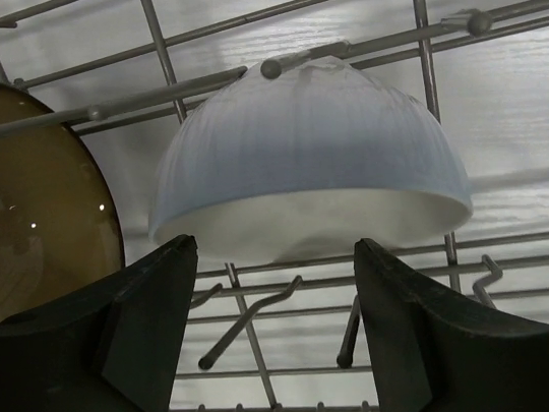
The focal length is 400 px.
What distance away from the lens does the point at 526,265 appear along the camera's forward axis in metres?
0.18

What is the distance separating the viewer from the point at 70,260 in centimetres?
19.6

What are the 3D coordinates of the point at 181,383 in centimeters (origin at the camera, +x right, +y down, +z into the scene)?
(-6.3, 12.0, 27.4)

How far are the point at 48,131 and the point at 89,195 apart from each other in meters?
0.04

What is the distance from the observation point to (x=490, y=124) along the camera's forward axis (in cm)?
18.2

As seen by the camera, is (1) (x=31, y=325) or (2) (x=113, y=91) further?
(2) (x=113, y=91)

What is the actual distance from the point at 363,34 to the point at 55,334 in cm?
17.2

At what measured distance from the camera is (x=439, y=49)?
0.16 meters

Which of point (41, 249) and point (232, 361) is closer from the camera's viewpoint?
point (41, 249)

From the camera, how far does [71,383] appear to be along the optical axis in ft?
0.22

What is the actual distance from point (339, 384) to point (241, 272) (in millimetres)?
99

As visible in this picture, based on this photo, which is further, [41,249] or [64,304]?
[41,249]

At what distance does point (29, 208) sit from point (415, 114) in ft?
0.55

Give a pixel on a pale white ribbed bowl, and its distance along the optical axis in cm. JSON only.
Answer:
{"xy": [307, 153], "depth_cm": 10.1}

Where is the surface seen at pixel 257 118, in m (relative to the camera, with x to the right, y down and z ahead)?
(-0.005, -0.024, 0.110)

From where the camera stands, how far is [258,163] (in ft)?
0.34

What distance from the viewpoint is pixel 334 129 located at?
0.10 meters

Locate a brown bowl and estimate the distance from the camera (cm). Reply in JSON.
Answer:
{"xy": [22, 214], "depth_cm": 18.0}

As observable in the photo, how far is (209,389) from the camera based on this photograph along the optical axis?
0.27 meters
